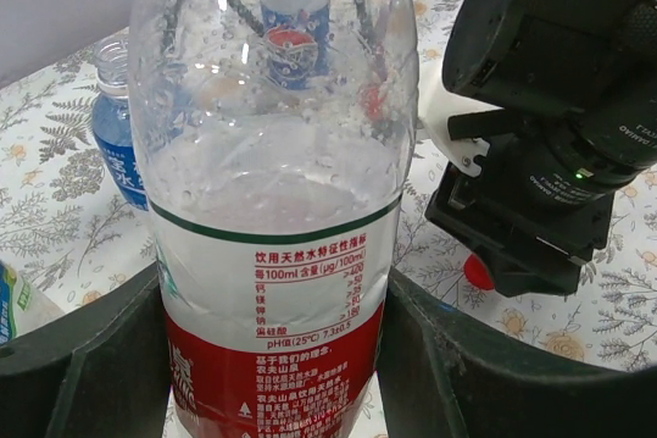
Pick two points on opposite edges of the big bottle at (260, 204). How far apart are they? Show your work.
Actual size ≈ 4.5 cm
Edges: (149, 204), (399, 204)
Apparent size = 399 − 149 = 250 px
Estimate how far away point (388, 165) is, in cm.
8.1
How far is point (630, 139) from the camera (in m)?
0.210
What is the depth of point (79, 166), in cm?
47.9
